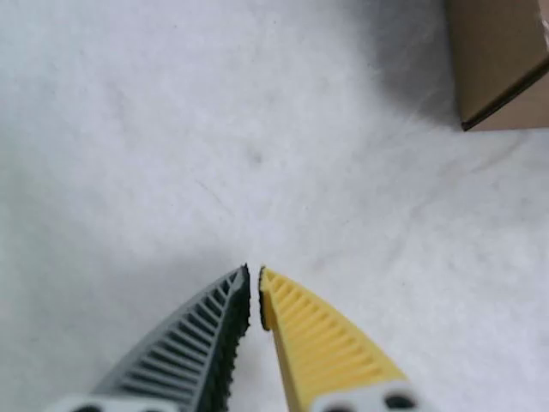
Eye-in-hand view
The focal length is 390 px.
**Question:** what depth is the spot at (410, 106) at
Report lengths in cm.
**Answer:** 15.8cm

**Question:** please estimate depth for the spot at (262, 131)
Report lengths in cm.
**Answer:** 15.9cm

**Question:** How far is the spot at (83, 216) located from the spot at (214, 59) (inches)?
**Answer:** 3.3in

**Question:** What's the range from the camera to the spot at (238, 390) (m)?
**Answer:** 0.143m

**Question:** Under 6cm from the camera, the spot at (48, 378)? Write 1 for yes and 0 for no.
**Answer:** 0

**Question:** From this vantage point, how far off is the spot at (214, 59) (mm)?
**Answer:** 165mm

